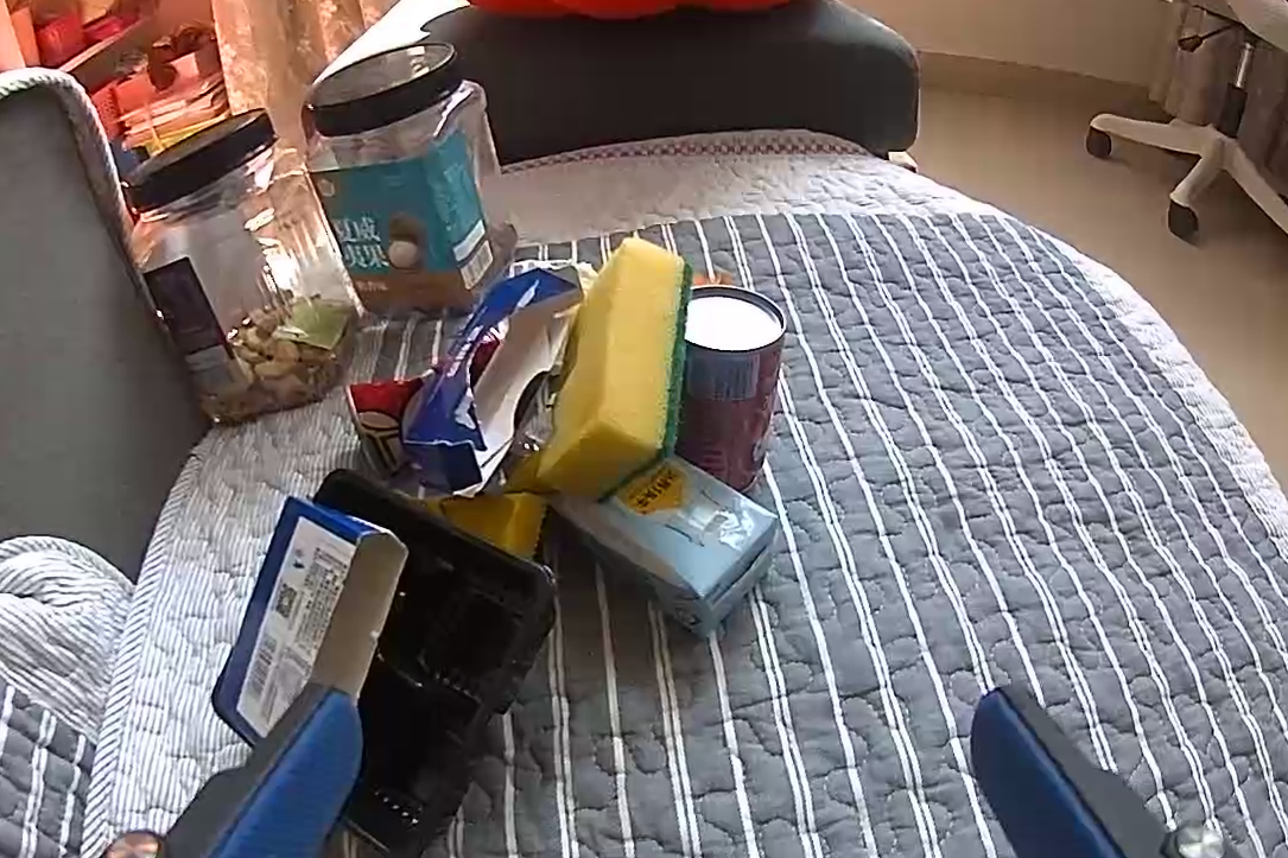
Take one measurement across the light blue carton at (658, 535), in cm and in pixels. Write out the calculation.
Physical size ~ 5.3 cm
Opposite edges: (626, 576), (708, 475)
Apparent size = sqrt((708 - 626)**2 + (576 - 475)**2) = 130 px
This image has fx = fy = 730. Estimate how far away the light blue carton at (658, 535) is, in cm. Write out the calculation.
Distance from the camera = focal length * physical size / apparent size = 730 * 5.3 / 130 = 29.8 cm
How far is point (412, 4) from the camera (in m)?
0.71
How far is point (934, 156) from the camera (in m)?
1.20
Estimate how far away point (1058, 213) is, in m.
1.07
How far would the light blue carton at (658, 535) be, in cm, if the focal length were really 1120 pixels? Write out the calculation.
Distance from the camera = focal length * physical size / apparent size = 1120 * 5.3 / 130 = 45.7 cm
